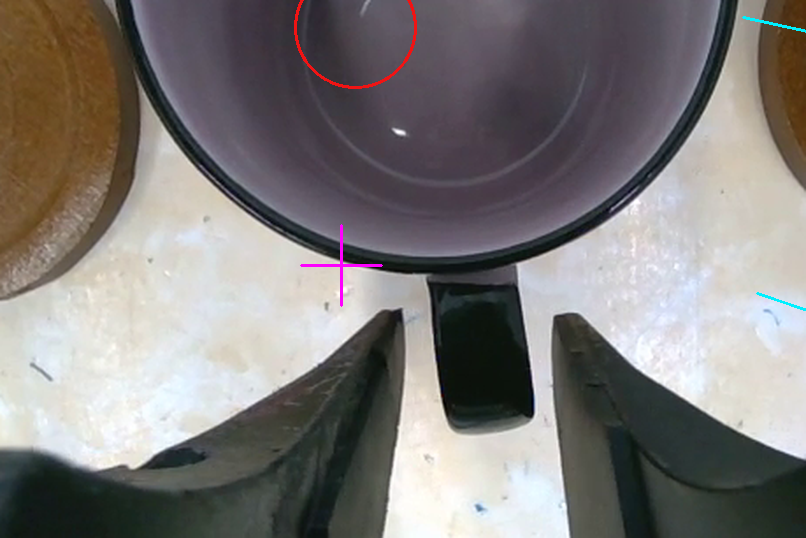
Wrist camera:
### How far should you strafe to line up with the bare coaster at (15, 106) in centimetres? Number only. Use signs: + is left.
+12.1

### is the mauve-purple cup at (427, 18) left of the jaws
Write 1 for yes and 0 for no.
1

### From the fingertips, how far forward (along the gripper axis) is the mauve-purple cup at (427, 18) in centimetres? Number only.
7.7

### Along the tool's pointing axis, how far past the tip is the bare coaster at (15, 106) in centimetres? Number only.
5.9

